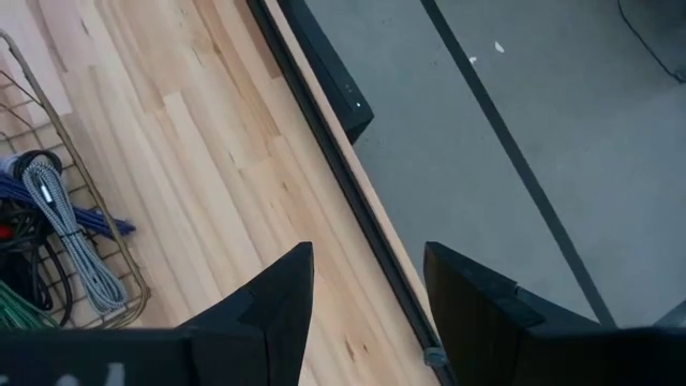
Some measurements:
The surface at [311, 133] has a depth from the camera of forty-seven centimetres.
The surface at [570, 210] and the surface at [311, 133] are one hundred fifty-one centimetres apart.
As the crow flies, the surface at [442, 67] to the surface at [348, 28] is forty-five centimetres.
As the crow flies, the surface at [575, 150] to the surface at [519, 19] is seventy centimetres.
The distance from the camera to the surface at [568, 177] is one hundred fifty-eight centimetres.
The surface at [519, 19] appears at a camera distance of one hundred seventy-two centimetres.
